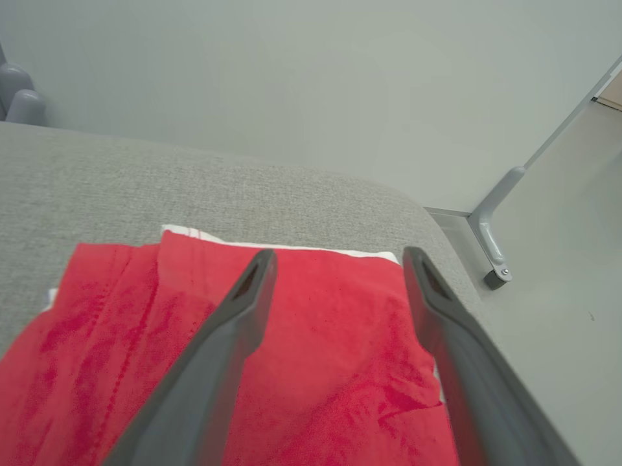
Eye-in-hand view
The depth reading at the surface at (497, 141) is 0.676 meters.
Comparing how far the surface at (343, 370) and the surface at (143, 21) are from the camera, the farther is the surface at (143, 21).
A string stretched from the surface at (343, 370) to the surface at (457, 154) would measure 0.681 meters.
